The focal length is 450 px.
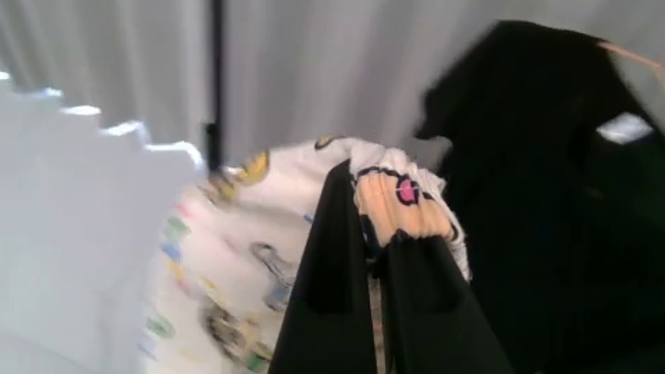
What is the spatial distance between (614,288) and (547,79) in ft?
0.780

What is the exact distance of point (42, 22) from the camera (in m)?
1.357

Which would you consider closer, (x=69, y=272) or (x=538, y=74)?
(x=538, y=74)

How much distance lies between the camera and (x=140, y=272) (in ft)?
4.102

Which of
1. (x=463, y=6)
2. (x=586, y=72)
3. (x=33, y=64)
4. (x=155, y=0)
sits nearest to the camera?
(x=586, y=72)

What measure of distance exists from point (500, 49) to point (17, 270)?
1.288 metres

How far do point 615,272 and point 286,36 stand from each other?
1016mm

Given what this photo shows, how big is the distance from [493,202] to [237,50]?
0.948 meters

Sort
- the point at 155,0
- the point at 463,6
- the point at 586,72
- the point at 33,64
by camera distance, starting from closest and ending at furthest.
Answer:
the point at 586,72 < the point at 463,6 < the point at 155,0 < the point at 33,64

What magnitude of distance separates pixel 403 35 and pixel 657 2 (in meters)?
0.526

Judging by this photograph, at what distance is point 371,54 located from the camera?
1.220 m

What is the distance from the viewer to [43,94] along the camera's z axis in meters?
1.553

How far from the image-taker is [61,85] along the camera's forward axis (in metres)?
1.553

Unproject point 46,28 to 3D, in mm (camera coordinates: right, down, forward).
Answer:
(-890, -494, 1372)

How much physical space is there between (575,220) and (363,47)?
2.760 ft

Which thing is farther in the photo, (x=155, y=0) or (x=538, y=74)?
(x=155, y=0)

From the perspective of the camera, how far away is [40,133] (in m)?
1.457

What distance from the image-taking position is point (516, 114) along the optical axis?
565mm

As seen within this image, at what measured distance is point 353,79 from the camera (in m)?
1.301

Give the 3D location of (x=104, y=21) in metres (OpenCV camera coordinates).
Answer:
(-0.679, -0.494, 1.322)

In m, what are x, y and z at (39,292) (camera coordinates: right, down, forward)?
(-0.771, 0.279, 1.165)

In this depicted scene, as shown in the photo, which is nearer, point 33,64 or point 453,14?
point 453,14

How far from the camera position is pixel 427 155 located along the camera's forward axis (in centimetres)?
137.1
